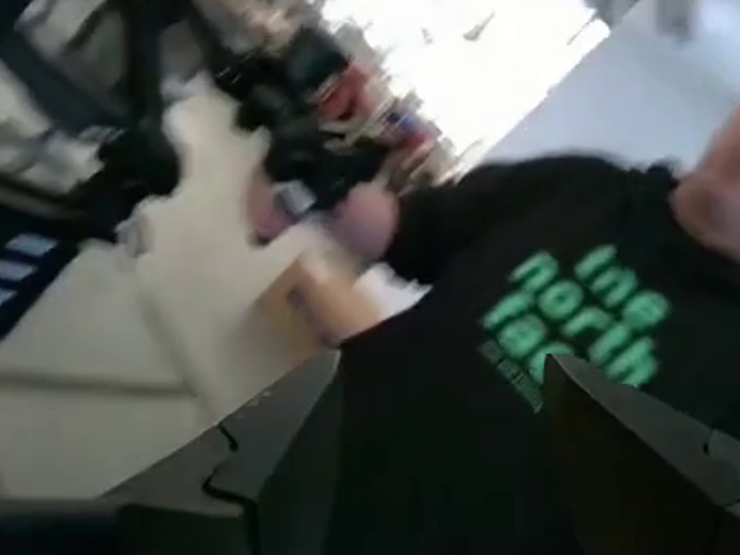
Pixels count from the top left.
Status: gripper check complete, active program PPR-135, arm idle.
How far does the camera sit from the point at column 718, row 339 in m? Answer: 0.51
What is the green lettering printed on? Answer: A black garment
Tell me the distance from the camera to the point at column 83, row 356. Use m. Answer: 1.99
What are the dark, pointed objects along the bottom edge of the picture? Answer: The gripper's jaws
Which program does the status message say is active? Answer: The active program is PPR-135.
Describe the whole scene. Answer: A blurry, tilted view shows a person in a black top with green text, seen past two dark gripper jaws. Behind them are a pale surface with a tan object on it, a clutter of dark and colourful items, and a very bright area at the top.
